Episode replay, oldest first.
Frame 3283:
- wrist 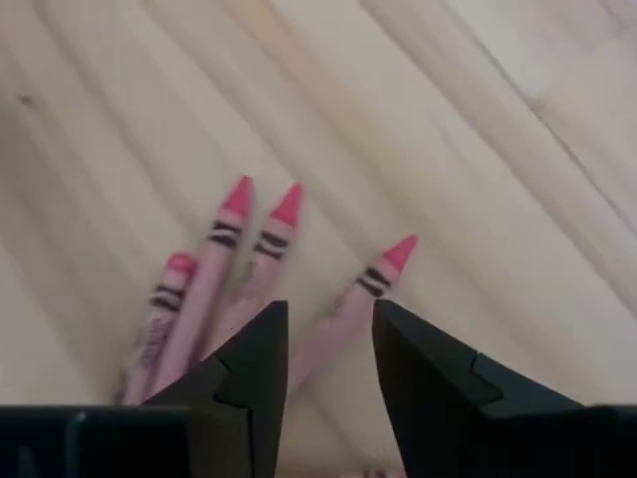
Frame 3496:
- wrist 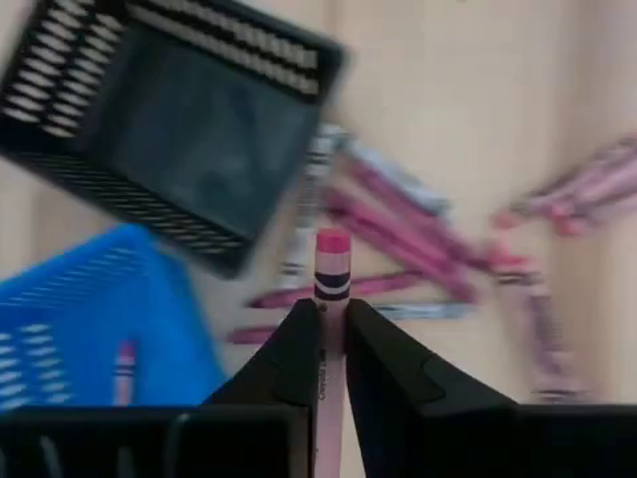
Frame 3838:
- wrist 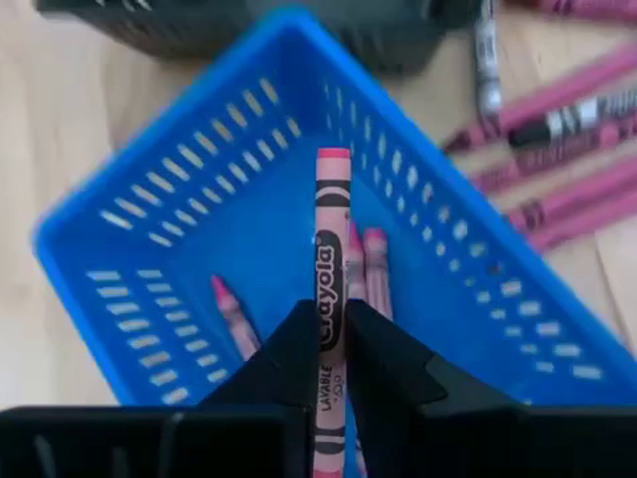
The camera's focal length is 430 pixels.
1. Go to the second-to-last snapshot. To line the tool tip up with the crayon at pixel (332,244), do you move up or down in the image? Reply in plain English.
Go up to aim at the crayon at pixel (332,244).
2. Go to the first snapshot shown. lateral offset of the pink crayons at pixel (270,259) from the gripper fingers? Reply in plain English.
That's 0.019m to the left.
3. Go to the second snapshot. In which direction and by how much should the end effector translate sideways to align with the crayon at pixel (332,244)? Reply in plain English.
0.002m to the left.
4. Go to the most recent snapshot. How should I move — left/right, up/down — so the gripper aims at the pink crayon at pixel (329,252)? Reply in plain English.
Move 0.003m to the left and 0.018m up.
